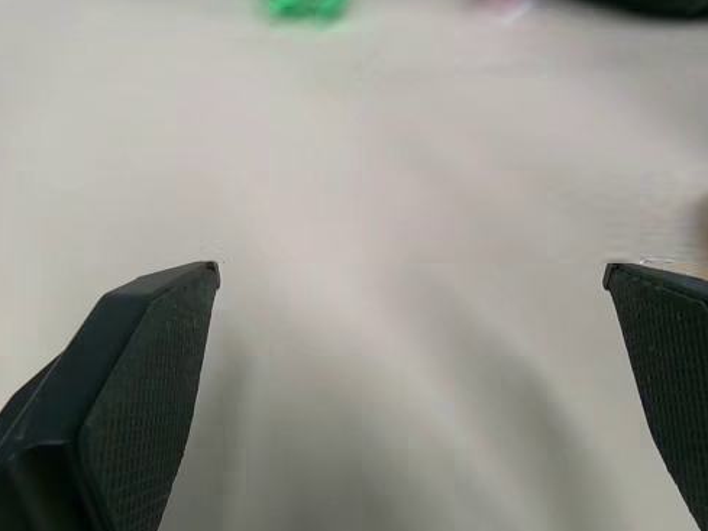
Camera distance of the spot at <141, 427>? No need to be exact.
About 70 mm
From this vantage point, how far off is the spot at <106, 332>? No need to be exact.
About 70 mm
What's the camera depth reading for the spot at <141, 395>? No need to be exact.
About 71 mm
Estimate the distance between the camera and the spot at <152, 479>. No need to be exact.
About 73 mm
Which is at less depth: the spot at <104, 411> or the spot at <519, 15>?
The spot at <104, 411>
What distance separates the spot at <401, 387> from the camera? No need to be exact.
About 149 mm
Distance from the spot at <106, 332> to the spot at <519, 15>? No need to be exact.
About 406 mm
